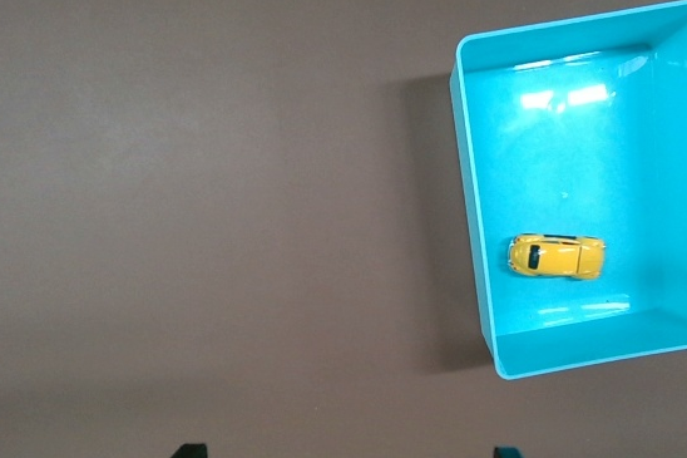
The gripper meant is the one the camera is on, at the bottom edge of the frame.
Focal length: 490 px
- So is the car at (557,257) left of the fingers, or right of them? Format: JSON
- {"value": "right"}
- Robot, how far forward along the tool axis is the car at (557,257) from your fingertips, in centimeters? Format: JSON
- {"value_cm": 37.7}
